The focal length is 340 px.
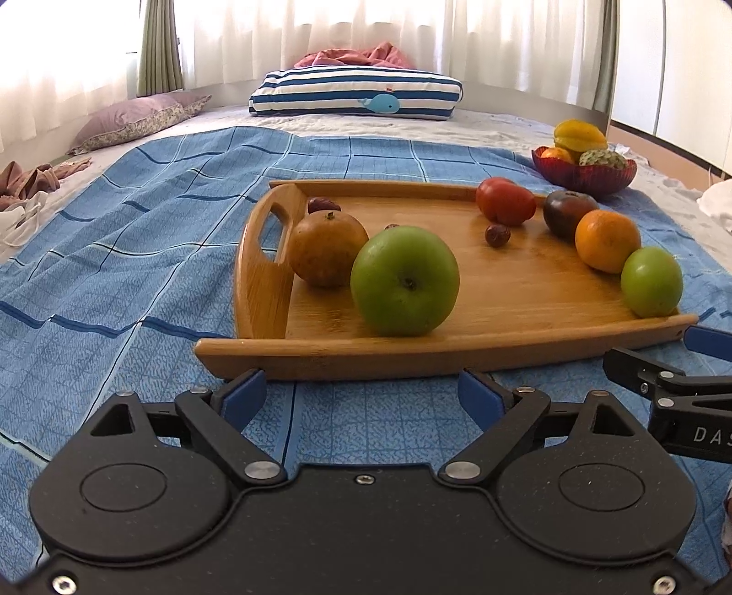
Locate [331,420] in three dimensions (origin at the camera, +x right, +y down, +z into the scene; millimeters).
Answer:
(-16, 62, 152)

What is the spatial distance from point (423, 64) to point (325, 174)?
1313 millimetres

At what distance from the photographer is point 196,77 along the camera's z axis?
4.290 feet

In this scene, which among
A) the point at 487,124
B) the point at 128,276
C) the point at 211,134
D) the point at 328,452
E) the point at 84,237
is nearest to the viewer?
the point at 328,452

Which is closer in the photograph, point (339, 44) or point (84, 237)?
point (84, 237)

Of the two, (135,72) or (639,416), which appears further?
(135,72)

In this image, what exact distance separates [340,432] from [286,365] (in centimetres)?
4.1

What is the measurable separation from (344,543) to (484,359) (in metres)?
0.143

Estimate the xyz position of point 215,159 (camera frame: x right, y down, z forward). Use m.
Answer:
(-0.224, -0.193, 0.450)

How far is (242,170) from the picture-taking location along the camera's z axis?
1.475 feet

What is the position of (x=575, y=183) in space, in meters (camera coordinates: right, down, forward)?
(0.358, -0.180, 0.484)

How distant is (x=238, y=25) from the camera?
46.48 inches

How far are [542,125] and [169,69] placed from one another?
174.9 cm

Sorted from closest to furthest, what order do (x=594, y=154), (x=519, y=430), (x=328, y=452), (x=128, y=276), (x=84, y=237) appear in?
(x=519, y=430), (x=328, y=452), (x=128, y=276), (x=84, y=237), (x=594, y=154)

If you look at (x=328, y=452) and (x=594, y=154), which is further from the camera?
(x=594, y=154)

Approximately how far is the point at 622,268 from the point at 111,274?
448mm

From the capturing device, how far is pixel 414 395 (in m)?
0.165

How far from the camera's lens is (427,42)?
1.276 m

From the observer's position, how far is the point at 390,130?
30.43 inches

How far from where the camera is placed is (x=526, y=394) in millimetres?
93

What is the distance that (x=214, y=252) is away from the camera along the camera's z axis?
249 mm

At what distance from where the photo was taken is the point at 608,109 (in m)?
1.222

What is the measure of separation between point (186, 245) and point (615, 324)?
332 millimetres
